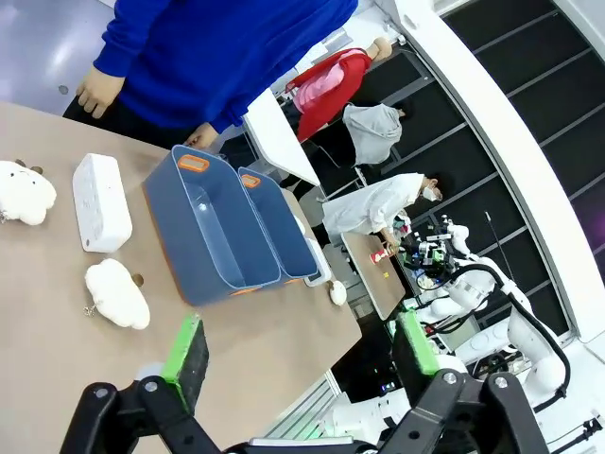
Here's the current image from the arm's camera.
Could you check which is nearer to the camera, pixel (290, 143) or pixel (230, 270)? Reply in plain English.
That would be pixel (230, 270).

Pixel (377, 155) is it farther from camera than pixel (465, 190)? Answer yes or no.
no

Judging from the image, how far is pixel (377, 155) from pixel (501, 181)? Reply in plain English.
Best guess: 1.64 metres.

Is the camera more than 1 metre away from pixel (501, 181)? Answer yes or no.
yes

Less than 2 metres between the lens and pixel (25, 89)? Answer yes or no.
yes

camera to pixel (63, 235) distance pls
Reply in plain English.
0.38 metres from the camera.

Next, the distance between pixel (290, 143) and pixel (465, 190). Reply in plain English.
The distance is about 2.71 metres.

